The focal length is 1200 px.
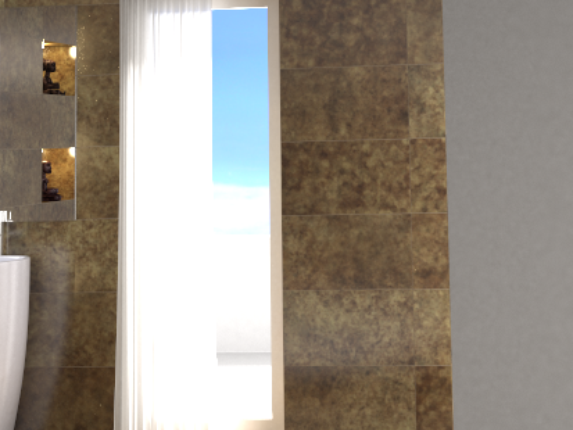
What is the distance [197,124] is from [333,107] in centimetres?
68

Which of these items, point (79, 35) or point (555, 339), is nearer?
point (555, 339)

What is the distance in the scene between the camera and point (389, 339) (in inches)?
231

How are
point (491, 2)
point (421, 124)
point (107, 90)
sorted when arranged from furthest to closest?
point (107, 90)
point (421, 124)
point (491, 2)

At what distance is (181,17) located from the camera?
5983 mm

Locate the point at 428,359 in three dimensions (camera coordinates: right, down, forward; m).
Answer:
(0.68, 0.68, 5.82)

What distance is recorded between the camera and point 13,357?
6.04 meters

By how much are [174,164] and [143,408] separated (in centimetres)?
118

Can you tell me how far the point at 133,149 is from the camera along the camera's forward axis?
609 centimetres

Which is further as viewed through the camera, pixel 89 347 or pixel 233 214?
pixel 233 214

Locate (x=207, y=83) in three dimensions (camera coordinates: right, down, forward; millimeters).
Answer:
(-390, -651, 5995)

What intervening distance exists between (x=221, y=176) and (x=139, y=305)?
14999 millimetres

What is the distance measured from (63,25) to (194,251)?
4.36 feet

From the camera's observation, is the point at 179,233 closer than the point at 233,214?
Yes

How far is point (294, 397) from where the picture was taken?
599 centimetres

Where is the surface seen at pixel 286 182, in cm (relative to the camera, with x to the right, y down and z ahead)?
(0, -16, 594)

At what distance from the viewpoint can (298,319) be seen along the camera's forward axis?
5.96 meters

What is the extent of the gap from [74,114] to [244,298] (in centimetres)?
287

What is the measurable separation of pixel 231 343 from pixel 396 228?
319cm

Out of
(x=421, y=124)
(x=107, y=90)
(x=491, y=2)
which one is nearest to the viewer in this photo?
(x=491, y=2)

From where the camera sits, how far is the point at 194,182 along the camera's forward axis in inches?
237

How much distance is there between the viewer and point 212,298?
6055 mm

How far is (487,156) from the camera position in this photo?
6.25ft
